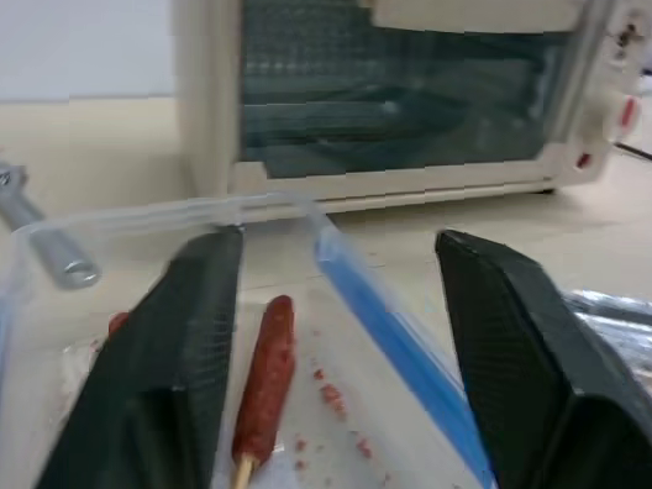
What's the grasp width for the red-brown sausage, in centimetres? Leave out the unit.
1.6
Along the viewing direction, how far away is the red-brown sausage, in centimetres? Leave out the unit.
19.1
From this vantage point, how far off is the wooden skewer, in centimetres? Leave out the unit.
16.6
